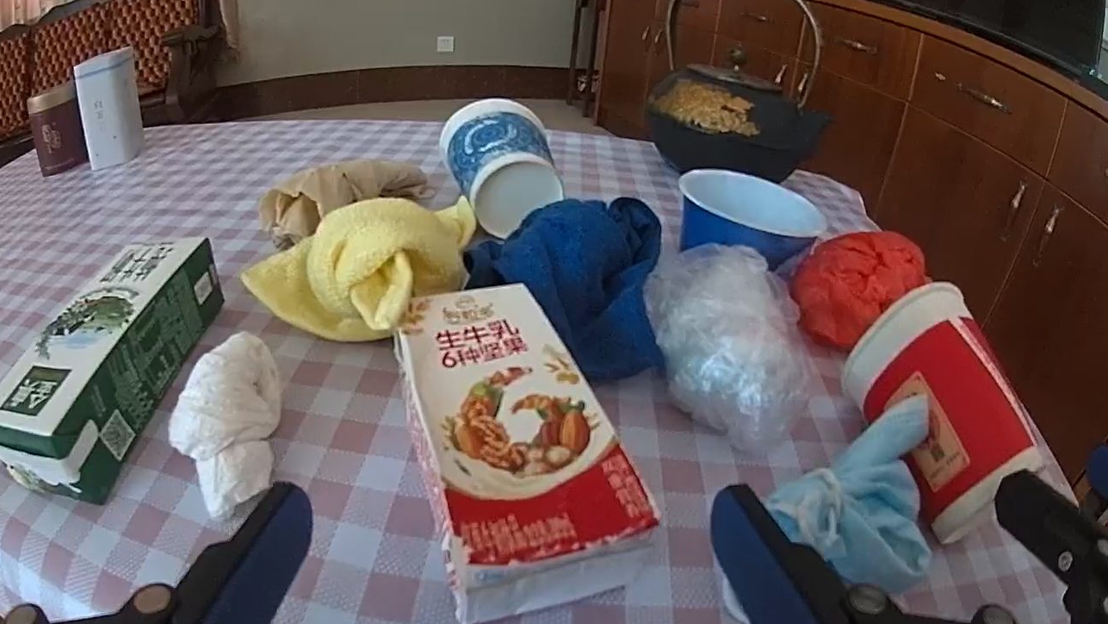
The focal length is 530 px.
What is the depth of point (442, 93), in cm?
249.4
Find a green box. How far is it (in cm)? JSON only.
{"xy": [64, 419], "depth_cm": 12.3}
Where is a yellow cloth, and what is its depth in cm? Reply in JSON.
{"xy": [346, 283], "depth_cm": 17.7}
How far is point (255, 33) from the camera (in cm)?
203.0
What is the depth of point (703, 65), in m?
0.39
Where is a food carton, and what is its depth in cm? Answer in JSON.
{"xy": [547, 512], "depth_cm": 12.1}
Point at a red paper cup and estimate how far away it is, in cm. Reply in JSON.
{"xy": [925, 345], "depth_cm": 14.4}
